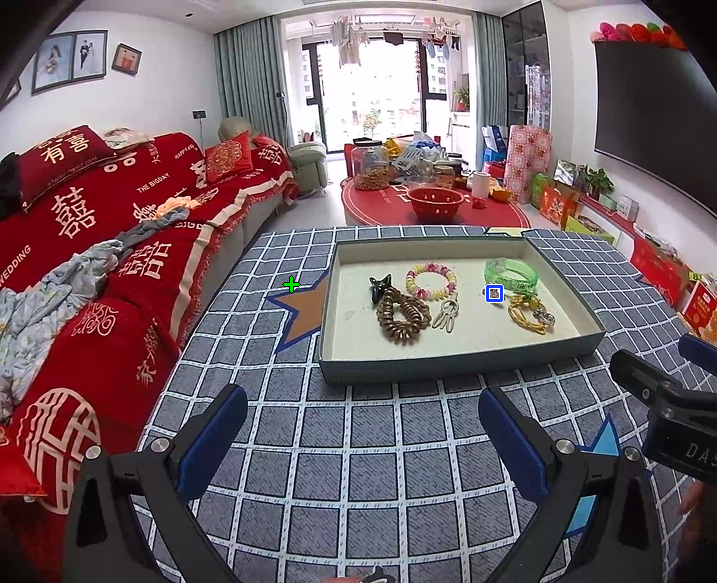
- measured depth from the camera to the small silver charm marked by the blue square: 298 millimeters.
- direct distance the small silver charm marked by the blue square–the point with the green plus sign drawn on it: 257 millimeters.
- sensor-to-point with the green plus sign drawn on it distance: 361 millimeters.
